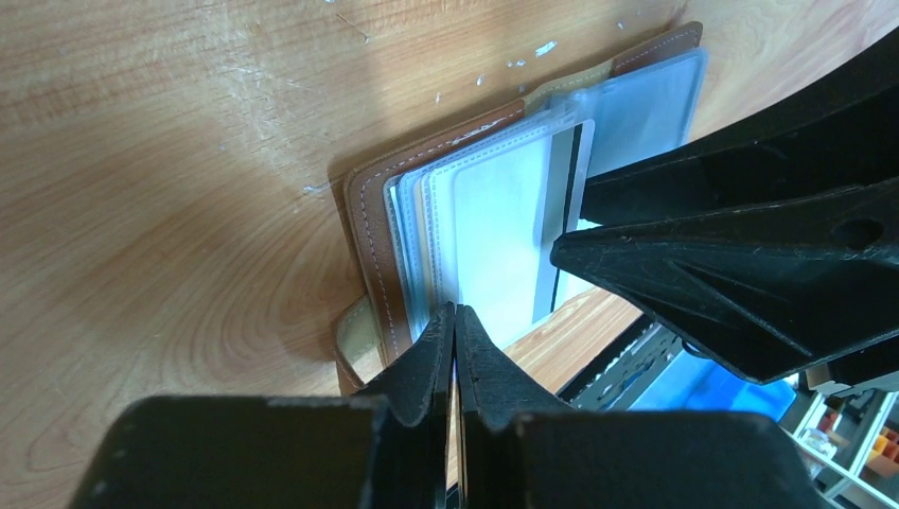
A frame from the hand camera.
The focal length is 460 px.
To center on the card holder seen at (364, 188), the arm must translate left.
